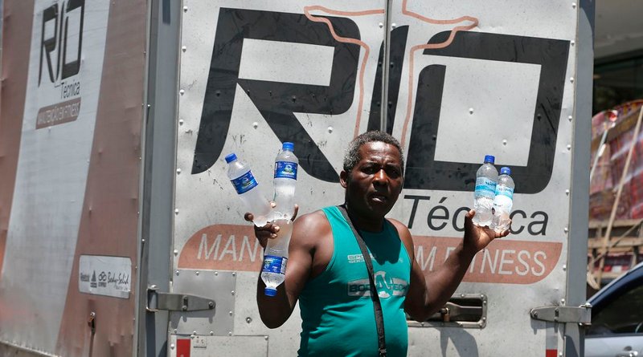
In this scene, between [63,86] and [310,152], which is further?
[63,86]

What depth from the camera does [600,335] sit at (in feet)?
24.6

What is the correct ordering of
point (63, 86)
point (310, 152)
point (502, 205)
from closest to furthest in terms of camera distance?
point (502, 205) → point (310, 152) → point (63, 86)

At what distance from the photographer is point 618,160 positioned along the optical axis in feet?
38.7

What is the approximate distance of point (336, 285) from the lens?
3.62 metres

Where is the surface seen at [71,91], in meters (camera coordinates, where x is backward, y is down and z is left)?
(-5.32, -0.46, 1.31)

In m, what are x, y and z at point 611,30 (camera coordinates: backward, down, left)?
(-14.09, -2.05, -4.02)

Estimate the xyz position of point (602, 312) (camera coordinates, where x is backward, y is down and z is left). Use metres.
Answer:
(-8.12, 1.07, -2.25)

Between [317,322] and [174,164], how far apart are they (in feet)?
3.71

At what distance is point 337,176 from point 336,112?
29cm

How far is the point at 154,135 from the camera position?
4406mm

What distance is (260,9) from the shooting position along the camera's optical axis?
4.56 meters

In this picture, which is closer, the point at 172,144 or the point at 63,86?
the point at 172,144

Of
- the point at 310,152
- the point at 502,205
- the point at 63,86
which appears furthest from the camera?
the point at 63,86

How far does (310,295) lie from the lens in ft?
12.0

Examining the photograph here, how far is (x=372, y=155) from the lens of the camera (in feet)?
12.5

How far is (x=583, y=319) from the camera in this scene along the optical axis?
4.82 metres

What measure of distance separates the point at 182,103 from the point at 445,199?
4.25ft

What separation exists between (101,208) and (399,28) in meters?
1.65

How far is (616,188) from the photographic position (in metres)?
11.7

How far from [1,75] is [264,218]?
3.64 meters

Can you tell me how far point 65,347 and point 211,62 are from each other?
1.83 m
